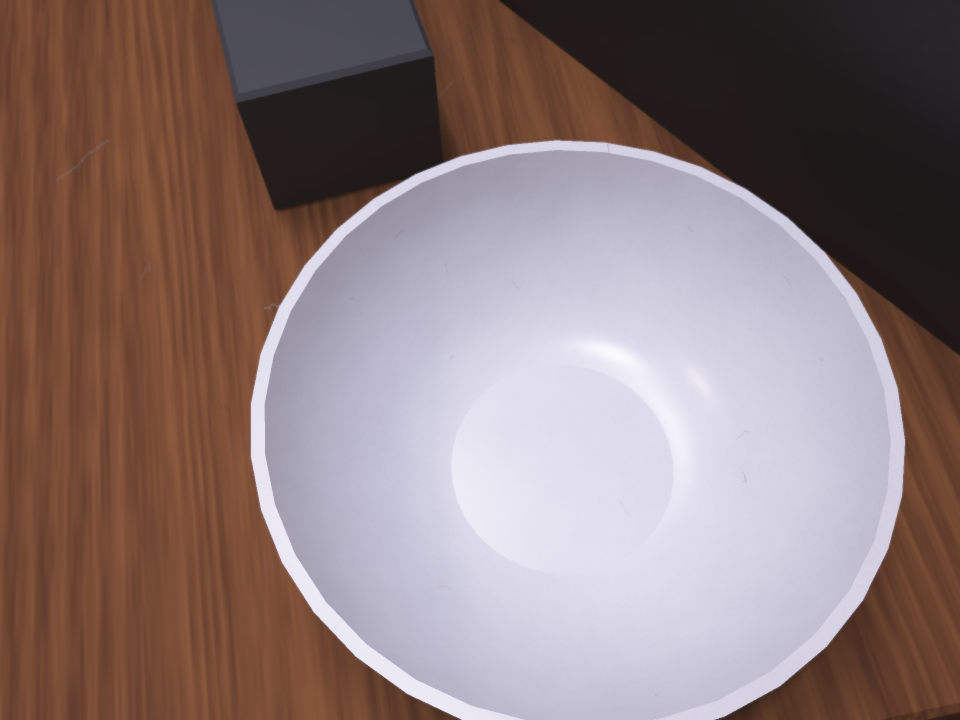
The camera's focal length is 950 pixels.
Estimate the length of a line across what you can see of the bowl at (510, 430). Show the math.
True span ≈ 14.1 cm
Endpoints: (251, 430), (903, 430)
Apparent span = 903 - 251 = 652 px
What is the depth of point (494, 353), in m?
0.261
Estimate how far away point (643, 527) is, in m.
0.239
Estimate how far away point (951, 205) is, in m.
0.232
